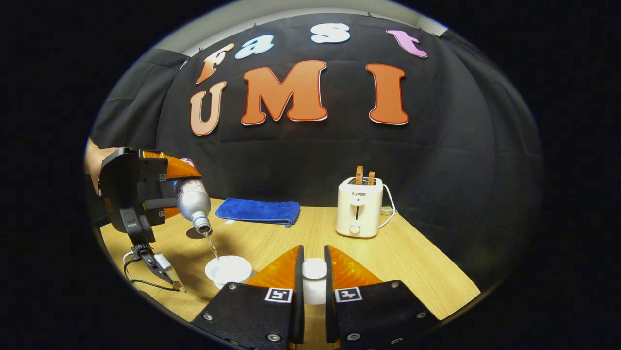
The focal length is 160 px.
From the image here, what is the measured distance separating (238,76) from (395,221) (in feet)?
3.258

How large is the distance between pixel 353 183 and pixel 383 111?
329mm

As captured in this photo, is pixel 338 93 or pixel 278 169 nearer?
pixel 338 93

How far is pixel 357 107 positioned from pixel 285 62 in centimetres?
40.3

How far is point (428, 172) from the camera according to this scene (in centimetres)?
50.9

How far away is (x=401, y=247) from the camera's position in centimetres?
32.4

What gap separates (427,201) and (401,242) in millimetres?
334

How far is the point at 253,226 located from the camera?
1.622 ft

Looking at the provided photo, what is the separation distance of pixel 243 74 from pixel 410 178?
3.037ft

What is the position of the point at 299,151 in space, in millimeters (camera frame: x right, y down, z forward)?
(-47, -125, 603)

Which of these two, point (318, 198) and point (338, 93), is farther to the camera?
point (318, 198)

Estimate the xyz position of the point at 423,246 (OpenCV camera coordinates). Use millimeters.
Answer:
(306, 207, 303)

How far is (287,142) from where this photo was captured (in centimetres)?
60.1

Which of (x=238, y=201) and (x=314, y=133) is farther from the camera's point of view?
(x=238, y=201)

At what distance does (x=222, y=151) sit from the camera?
652 mm

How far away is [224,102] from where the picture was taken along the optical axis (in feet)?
1.891

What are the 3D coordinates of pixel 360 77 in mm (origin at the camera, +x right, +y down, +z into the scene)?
(191, -451, 461)

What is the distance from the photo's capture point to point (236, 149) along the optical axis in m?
0.644

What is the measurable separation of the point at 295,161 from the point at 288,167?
4.4 centimetres

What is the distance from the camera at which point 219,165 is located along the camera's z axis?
678mm

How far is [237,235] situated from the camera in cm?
42.3
